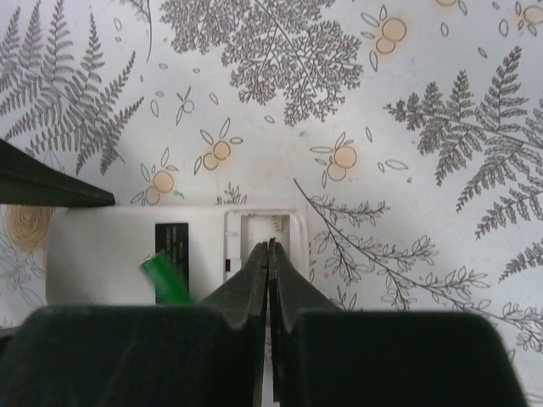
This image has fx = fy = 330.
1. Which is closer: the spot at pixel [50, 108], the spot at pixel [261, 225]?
the spot at pixel [261, 225]
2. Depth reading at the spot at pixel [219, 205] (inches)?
6.2 in
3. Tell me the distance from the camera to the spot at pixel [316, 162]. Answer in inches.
6.0 in
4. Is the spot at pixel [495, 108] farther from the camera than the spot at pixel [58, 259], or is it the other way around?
the spot at pixel [58, 259]
